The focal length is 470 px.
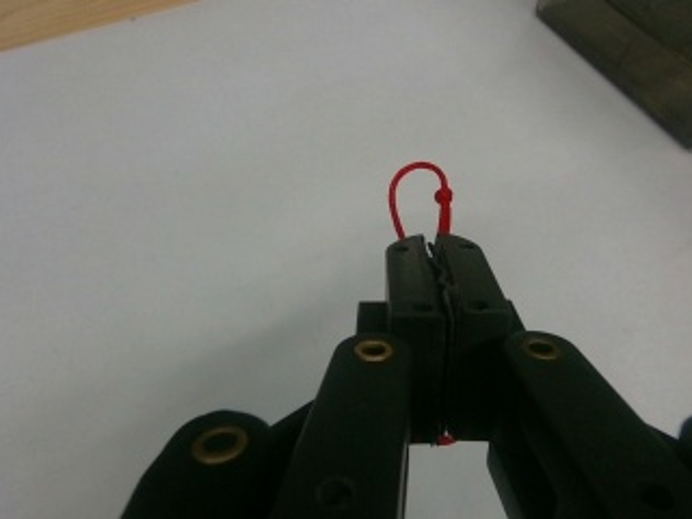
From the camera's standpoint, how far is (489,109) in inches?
9.78

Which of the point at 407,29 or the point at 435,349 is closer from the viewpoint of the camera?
the point at 435,349

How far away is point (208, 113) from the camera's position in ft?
0.825

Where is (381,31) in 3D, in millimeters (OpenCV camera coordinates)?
(22, -137, 281)

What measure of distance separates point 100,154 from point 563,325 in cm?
23.0

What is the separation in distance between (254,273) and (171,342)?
4.2 cm

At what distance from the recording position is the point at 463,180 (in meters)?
0.225

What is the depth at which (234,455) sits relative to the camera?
58mm

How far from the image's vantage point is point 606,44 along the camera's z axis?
248mm

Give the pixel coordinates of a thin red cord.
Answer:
[418, 193]

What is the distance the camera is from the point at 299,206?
221 mm

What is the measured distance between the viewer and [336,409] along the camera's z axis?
6.1 cm

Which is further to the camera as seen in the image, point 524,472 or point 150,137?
point 150,137

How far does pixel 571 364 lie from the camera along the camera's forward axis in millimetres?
68

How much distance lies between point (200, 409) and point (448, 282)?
0.125 meters

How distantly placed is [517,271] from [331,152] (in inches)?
4.21

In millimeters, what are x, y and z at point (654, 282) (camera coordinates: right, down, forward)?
(136, 10, 195)
